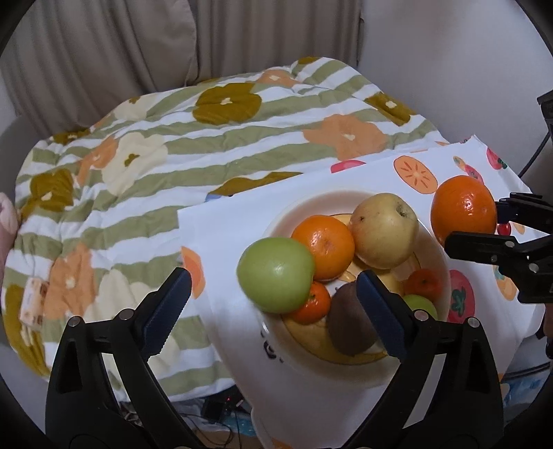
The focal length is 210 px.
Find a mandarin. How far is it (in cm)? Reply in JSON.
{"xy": [324, 247], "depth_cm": 16.6}
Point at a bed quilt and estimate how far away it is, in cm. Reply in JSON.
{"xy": [207, 145], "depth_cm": 60.2}
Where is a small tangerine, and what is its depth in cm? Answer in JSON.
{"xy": [311, 304], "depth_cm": 15.2}
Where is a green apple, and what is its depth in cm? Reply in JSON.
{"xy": [277, 275], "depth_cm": 12.8}
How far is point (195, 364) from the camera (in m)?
0.345
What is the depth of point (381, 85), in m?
1.035
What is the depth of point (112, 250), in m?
0.422
